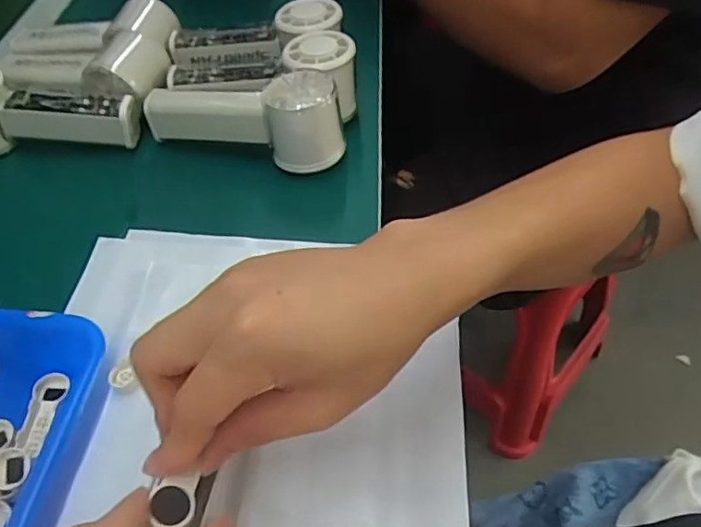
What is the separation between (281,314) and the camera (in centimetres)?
20.4

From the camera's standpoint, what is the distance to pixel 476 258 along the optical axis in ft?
0.85

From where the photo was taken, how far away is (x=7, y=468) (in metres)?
0.28

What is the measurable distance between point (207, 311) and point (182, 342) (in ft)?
0.05

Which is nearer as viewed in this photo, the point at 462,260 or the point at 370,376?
the point at 370,376

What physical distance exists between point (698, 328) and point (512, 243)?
1.07 meters

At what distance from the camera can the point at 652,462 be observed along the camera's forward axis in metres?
0.44

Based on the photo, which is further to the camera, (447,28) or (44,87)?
(447,28)

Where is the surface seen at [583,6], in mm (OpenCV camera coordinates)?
(182, -200, 470)

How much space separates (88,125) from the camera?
45.0 centimetres

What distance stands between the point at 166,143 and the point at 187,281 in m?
0.15

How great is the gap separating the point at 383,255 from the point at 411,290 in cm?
2.0

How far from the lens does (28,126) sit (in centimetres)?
45.0

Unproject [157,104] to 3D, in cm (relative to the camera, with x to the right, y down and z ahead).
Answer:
(-14.9, -12.3, 44.6)

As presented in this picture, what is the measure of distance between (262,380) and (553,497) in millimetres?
313

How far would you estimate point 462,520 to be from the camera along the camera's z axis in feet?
0.90

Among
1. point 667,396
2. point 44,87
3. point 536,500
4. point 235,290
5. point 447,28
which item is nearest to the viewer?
point 235,290

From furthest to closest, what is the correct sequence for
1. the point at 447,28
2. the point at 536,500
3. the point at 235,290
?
the point at 447,28, the point at 536,500, the point at 235,290

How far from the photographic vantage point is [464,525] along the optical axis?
0.27 metres

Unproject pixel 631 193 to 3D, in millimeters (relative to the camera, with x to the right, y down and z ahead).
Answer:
(146, -36, 313)

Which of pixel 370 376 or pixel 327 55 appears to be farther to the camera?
pixel 327 55

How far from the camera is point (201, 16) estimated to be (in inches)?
26.46

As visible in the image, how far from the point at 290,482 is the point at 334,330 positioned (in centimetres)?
11.4
